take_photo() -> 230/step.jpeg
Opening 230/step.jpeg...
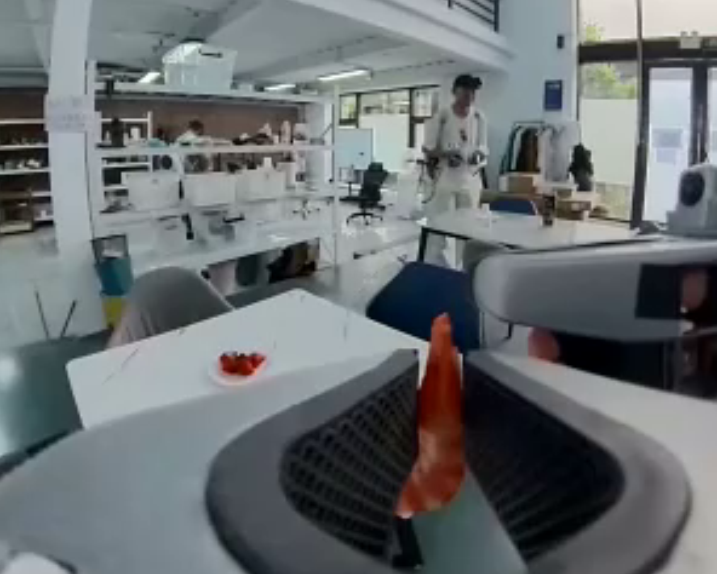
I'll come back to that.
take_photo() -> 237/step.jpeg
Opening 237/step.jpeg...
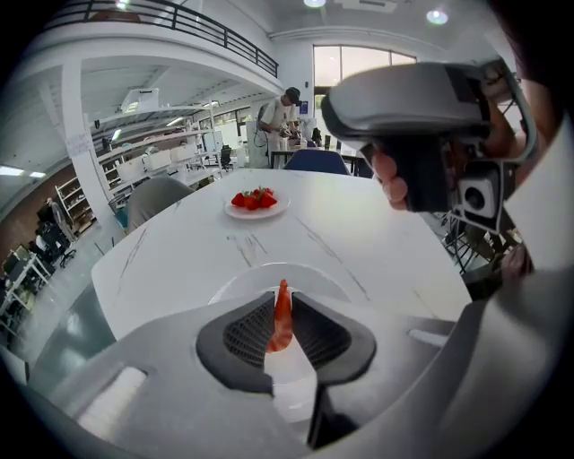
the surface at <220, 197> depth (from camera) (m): 0.4
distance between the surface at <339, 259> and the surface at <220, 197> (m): 0.3
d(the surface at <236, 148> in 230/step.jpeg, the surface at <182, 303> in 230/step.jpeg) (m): 1.7
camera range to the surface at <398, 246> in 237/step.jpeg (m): 0.2
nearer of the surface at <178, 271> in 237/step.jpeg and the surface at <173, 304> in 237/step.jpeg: surface at <173, 304> in 237/step.jpeg
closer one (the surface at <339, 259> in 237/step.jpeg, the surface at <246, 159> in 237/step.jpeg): surface at <339, 259> in 237/step.jpeg
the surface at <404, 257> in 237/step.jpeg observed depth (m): 0.2
